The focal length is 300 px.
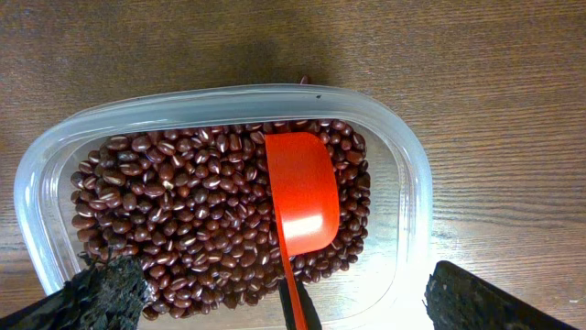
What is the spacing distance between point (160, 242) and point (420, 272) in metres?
0.116

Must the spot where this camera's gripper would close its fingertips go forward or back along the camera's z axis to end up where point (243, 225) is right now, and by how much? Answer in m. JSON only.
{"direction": "forward", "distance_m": 0.051}

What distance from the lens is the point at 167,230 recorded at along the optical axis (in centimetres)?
13.5

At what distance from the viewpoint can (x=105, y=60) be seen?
16.9 centimetres

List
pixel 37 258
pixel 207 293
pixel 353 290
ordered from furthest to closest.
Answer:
pixel 353 290, pixel 207 293, pixel 37 258

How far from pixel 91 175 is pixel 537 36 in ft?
0.791

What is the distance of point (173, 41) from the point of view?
16.6 centimetres

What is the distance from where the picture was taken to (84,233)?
12.8cm

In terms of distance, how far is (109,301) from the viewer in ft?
0.253

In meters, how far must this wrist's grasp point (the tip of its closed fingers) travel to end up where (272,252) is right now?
0.058

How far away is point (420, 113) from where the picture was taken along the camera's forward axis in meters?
0.179

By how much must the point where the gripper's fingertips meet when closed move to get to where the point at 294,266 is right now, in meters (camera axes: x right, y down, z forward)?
(0.002, 0.020, 0.064)

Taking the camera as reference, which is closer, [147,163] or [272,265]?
[147,163]

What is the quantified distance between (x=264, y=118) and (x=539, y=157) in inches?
7.31

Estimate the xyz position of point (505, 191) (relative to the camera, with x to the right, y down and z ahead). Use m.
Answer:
(0.142, 0.018, 0.194)

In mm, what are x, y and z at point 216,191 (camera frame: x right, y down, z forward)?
(-34, 12, 139)

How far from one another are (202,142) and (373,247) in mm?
140

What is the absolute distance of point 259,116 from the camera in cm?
11.0

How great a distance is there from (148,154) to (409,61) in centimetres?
14.7

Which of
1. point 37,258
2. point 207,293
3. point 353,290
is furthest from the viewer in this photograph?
point 353,290

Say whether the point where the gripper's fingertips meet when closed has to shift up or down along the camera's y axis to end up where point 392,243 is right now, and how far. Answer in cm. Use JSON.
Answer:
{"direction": "down", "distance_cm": 2.0}

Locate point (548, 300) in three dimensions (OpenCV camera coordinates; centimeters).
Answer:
(19.3, 10.2, 22.1)

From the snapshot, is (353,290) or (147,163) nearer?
(147,163)

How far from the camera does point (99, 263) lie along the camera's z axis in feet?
0.433

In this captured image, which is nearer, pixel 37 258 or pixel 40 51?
pixel 37 258

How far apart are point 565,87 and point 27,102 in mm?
320

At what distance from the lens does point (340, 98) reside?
10.5 cm
